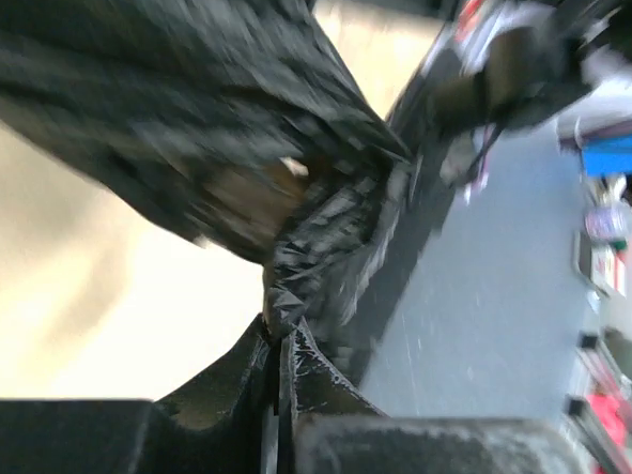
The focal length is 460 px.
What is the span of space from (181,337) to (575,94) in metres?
0.382

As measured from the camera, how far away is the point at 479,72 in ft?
1.469

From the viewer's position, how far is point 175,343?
0.960 ft

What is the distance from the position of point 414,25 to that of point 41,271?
0.248 metres

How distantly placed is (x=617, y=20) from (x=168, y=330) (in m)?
0.352

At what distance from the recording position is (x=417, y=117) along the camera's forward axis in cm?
48.0

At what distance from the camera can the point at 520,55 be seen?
403mm

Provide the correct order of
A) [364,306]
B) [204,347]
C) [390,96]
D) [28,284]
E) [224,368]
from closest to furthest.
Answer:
[224,368]
[28,284]
[204,347]
[364,306]
[390,96]

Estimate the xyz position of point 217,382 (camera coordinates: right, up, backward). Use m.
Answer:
(-0.019, -0.028, -0.089)

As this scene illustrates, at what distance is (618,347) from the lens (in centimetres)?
216.6

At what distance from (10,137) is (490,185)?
511 millimetres

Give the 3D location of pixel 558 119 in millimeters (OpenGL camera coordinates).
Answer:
(390, 189, -747)

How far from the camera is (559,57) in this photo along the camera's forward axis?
0.394 meters

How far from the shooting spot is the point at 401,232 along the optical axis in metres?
0.449

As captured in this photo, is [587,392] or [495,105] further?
[587,392]

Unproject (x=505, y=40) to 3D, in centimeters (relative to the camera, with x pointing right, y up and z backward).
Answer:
(16.9, 17.6, -41.6)

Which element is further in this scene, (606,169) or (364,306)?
(606,169)

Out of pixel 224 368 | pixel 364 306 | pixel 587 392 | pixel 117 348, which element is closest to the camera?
pixel 224 368

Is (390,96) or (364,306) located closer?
(364,306)

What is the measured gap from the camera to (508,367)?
22.52 inches

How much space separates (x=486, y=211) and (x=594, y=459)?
1.614ft

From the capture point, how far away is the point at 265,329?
125 millimetres

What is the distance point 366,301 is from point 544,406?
398 millimetres
